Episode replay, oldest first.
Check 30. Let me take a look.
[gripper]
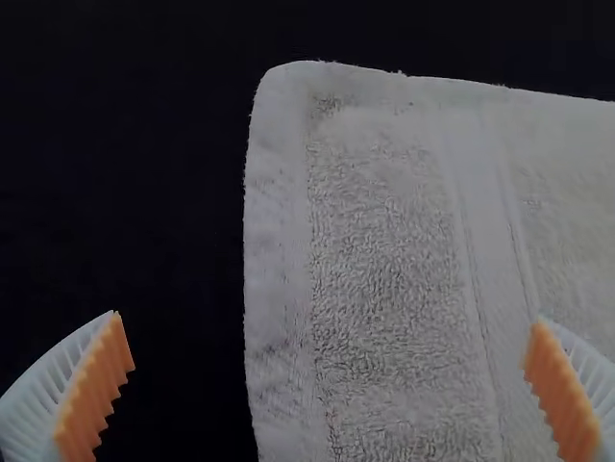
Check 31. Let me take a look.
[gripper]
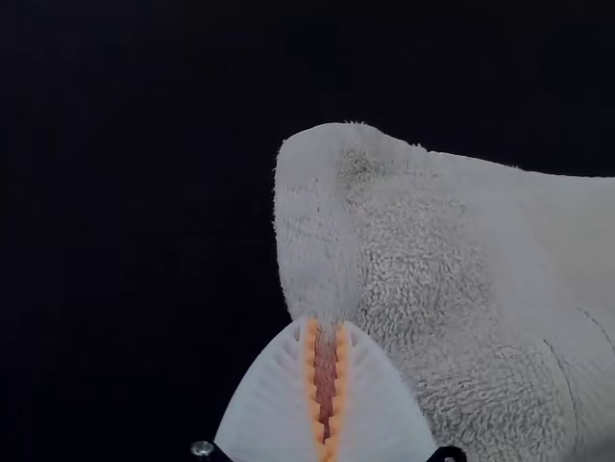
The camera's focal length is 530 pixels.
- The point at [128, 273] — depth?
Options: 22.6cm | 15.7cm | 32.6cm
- 22.6cm
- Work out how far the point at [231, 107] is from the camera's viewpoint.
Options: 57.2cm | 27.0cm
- 27.0cm
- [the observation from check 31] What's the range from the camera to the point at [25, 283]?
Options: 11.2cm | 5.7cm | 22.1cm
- 22.1cm
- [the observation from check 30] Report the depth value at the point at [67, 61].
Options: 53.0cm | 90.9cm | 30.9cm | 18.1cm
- 18.1cm
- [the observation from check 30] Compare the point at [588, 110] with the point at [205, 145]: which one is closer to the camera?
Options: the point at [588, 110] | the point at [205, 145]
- the point at [205, 145]
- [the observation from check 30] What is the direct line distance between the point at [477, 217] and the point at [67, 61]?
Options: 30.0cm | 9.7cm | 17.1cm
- 17.1cm
